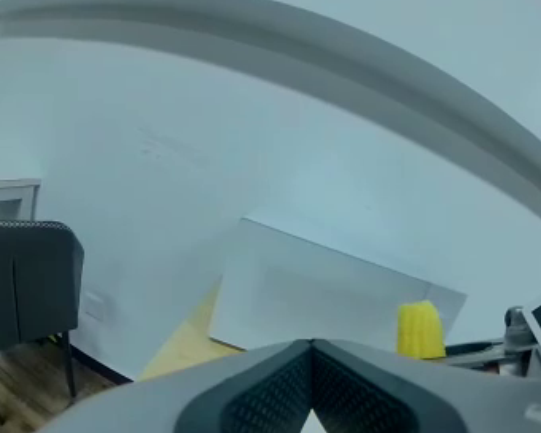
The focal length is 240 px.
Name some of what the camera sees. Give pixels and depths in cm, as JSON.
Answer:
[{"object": "corn cob", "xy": [420, 330], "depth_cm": 19.3}]

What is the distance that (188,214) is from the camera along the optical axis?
0.744 meters

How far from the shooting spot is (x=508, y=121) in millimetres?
462

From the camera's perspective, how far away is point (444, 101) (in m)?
0.571

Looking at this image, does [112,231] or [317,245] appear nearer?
[317,245]

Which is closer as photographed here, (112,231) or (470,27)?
(470,27)

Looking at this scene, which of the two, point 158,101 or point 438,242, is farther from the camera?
point 158,101

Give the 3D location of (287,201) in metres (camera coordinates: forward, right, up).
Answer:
(0.699, 0.048, 0.045)

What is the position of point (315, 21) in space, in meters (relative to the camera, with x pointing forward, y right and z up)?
(0.516, 0.102, 0.504)

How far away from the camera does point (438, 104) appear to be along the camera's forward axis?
0.601 m

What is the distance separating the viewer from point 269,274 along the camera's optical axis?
1.280ft

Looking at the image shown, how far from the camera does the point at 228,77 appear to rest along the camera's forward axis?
0.679 metres

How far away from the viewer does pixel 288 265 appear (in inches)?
15.10

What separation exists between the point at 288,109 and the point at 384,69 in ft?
0.998

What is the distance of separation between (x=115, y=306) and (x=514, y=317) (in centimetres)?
111.2

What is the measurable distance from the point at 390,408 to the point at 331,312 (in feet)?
1.175

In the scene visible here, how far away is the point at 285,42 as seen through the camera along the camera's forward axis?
64.3cm

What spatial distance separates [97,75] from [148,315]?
2.952 ft
